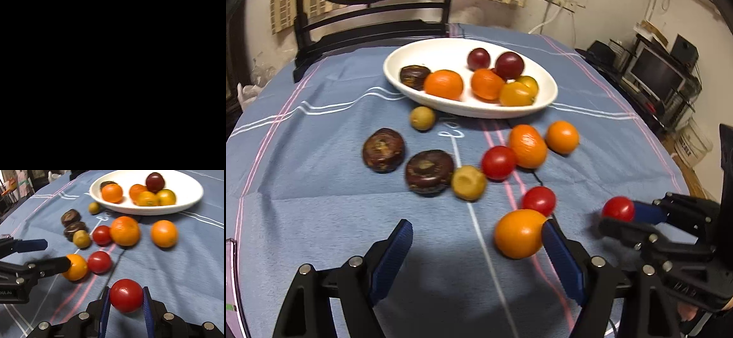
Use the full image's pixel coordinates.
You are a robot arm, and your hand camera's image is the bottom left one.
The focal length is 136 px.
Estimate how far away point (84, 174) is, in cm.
47.0
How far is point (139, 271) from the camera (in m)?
0.17
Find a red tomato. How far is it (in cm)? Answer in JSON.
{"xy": [126, 295], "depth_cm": 10.1}
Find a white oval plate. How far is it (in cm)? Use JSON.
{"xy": [192, 181], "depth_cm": 26.9}
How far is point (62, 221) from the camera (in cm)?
24.5
